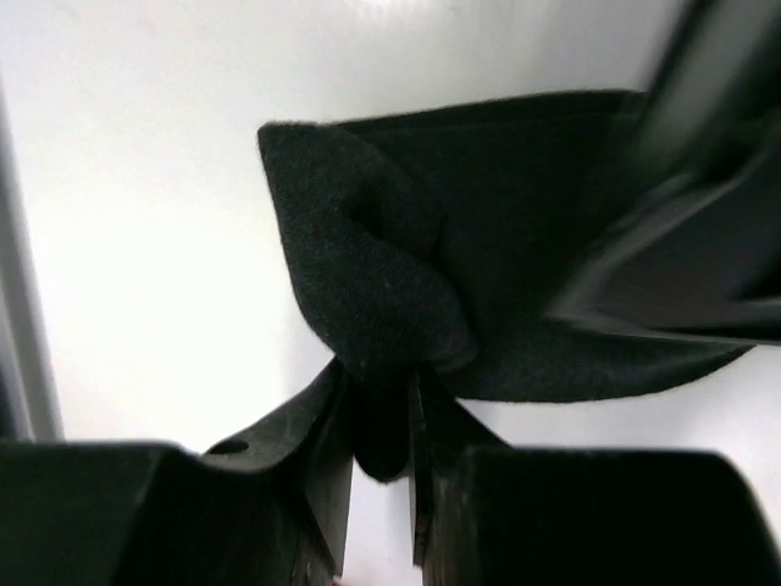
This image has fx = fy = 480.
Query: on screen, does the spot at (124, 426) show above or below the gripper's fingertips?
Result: Below.
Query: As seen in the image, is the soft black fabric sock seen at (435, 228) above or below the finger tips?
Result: Above.
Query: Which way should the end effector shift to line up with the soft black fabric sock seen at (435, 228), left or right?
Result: Right.
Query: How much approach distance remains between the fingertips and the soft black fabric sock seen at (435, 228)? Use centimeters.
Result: Around 1.6 cm.
